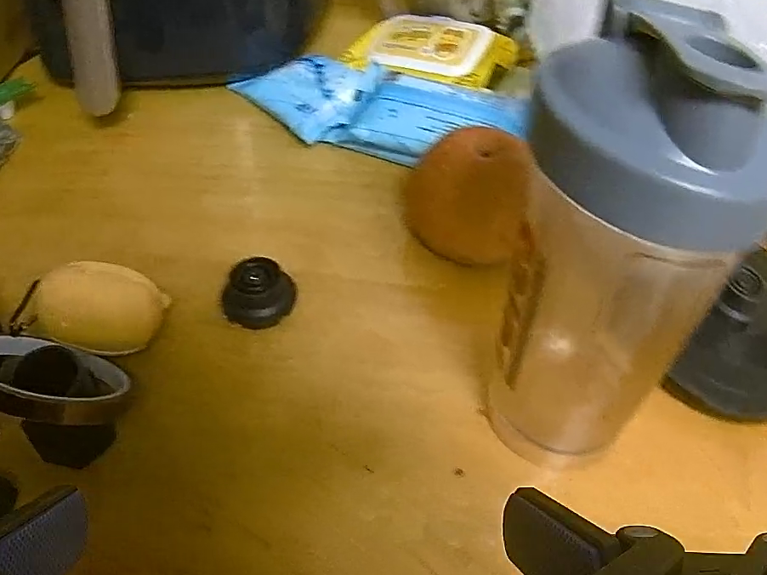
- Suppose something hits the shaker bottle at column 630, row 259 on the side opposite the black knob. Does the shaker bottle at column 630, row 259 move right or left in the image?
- Left.
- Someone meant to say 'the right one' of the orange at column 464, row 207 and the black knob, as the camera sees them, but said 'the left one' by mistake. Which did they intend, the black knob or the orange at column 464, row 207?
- The orange.
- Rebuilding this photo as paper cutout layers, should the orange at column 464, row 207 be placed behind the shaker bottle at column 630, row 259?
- Yes.
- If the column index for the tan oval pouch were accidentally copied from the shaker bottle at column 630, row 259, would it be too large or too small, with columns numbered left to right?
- Too large.
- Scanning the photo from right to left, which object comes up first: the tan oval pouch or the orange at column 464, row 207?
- The orange.
